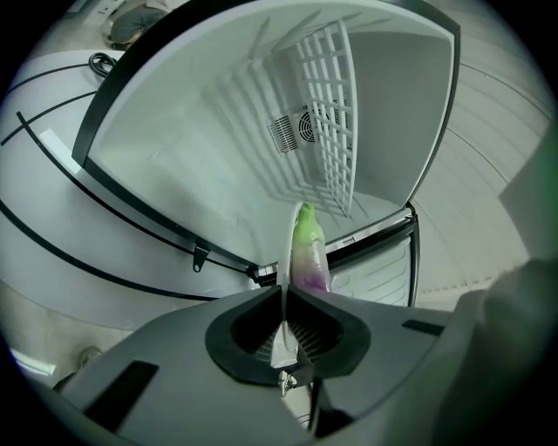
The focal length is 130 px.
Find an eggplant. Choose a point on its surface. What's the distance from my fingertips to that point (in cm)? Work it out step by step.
Where the fingertips would meet: pixel (289, 282), depth ~ 11.0 cm
Eggplant: pixel (308, 253), depth ~ 11.1 cm
Ahead = object depth - fingertip depth = 11.1 - 11.0 = 0.1 cm
Right of the fingertips ~ 1.6 cm
Down from the fingertips ~ -2.6 cm
Straight-line distance = sqrt(ahead**2 + right**2 + down**2) = sqrt(0.1**2 + 1.6**2 + (-2.6)**2) = 3.1 cm
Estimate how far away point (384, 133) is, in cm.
21.5
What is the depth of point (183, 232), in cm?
16.4
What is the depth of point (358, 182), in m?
0.357
